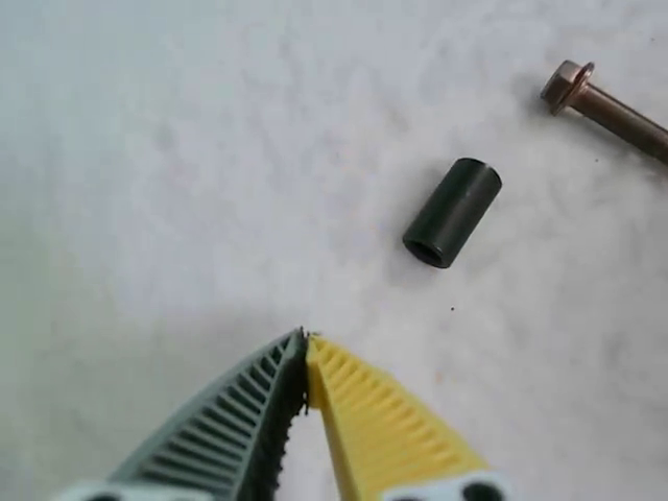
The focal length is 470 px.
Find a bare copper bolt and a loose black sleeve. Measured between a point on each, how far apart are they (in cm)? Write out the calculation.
Bare copper bolt: at (611, 104), depth ≈ 17.3 cm
Loose black sleeve: at (452, 212), depth ≈ 15.5 cm
Offset in the image plane ≈ 7.5 cm
Depth offset = 17.3 - 15.5 = 1.8 cm
Total distance = √(offset in the image plane² + depth offset²) = √(7.5² + 1.8²) = 7.7 cm
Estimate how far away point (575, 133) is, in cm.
18.2
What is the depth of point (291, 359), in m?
0.113
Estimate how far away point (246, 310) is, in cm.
16.2
